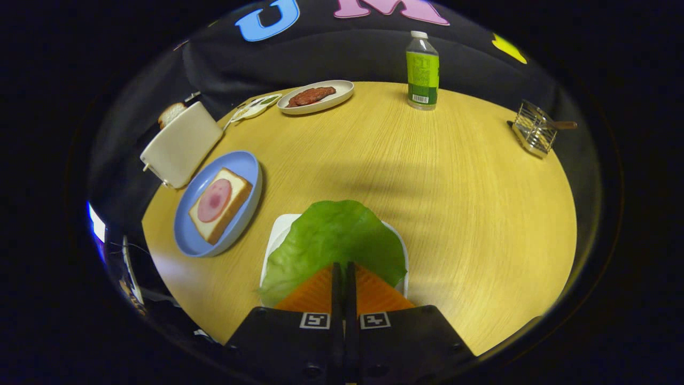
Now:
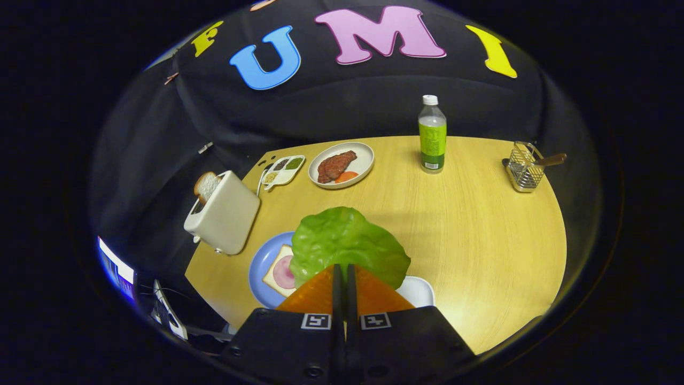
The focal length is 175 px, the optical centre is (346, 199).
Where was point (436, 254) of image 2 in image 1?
[416, 191]
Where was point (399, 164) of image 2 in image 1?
[382, 99]
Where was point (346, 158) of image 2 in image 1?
[323, 90]
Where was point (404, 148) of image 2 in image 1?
[392, 90]
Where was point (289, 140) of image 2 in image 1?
[274, 86]
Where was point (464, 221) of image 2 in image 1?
[459, 158]
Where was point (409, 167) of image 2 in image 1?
[393, 101]
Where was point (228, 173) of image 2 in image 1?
[197, 104]
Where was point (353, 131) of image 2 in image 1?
[340, 76]
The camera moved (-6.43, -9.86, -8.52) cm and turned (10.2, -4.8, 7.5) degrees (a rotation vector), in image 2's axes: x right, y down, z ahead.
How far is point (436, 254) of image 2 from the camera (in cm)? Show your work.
Match in image 1: (416, 191)
Lens distortion: too large to triangulate
Estimated depth ≈ 26.2 cm
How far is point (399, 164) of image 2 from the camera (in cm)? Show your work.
Match in image 1: (382, 99)
Lens distortion: too large to triangulate
Estimated depth ≈ 45.0 cm
